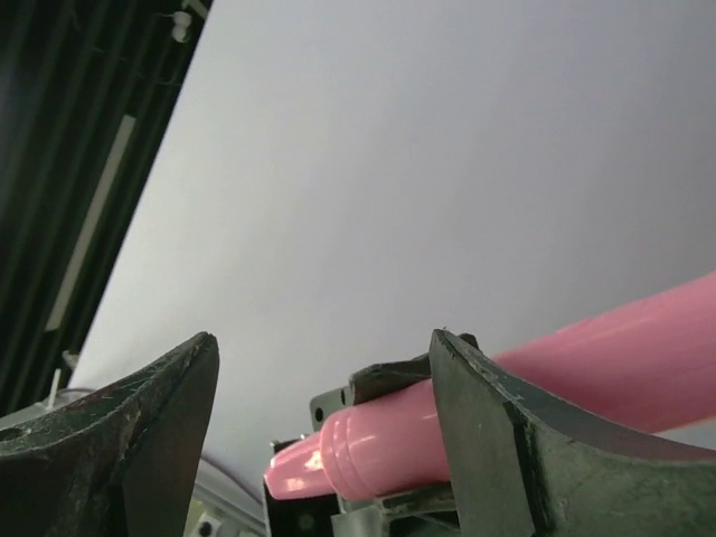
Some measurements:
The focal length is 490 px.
<question>how about point [349, 213], is it farther than 200 cm from the camera</question>
<answer>No.</answer>
<question>Estimate how far from the lens point [257, 145] is.</question>
<answer>75.1 cm.</answer>
<question>What's the camera depth reading for point [244, 176]?</question>
<answer>75.8 cm.</answer>
<question>Who is nearer to the camera, point [284, 493] or point [470, 47]?</question>
<answer>Point [284, 493].</answer>
<question>Length of the straight line joining point [244, 176] and point [511, 508]?</question>
<answer>72.9 cm.</answer>
<question>Tell me the distance from the viewpoint to point [264, 216].</question>
<answer>75.6 cm.</answer>
<question>Guess how far point [511, 508] is from the lens.</question>
<answer>8.4 cm.</answer>
<question>Quick check: how far is point [349, 213] from point [257, 145]?</question>
<answer>18.0 cm.</answer>
